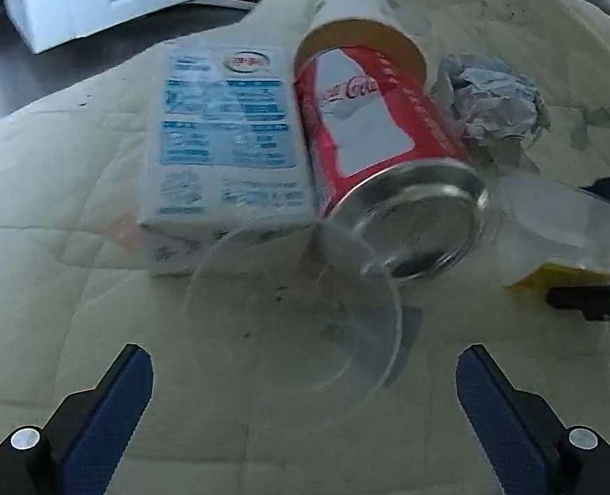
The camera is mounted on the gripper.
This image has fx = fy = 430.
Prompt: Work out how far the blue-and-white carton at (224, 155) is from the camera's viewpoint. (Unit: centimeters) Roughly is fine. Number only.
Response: 16

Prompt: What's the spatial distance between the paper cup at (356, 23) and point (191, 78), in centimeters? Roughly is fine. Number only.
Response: 9

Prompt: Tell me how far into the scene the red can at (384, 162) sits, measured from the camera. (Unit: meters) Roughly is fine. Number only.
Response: 0.13

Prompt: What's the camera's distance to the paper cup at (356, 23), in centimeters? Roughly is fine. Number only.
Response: 19

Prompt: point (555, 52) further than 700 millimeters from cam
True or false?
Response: false

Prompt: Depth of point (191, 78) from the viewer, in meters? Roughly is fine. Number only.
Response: 0.17

